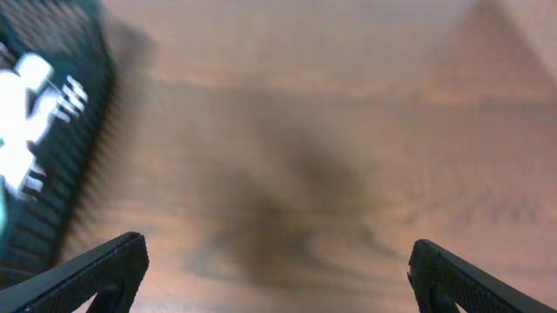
how far till the fingertips are even with the black basket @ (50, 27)
Reply in plain English.
=> Counting only the direction the gripper points, the black basket is ahead of the jaw tips by 0.263 meters.
Lateral offset, tool tip to the black basket? Reply in plain English.
=> The side offset from the fingertips to the black basket works out to 0.248 meters left.
how about the black basket, up or down from the gripper axis in the gripper cam? Reply in plain English.
=> In the camera picture, the vertical way to aim at the black basket is up.
